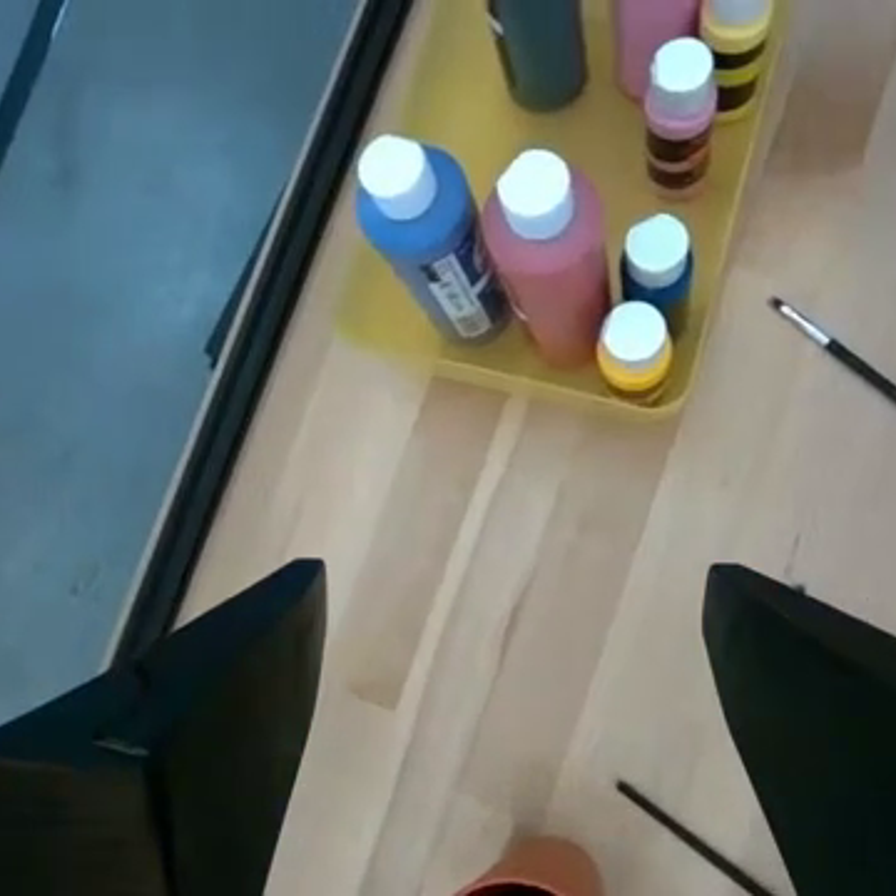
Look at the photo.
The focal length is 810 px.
**Question:** Measured from the gripper fingertips, where does the thin dark paintbrush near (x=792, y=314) sit? Use meters and the camera axes x right, y up, z forward, and give x, y, z.
**Answer:** (0.178, 0.094, 0.316)

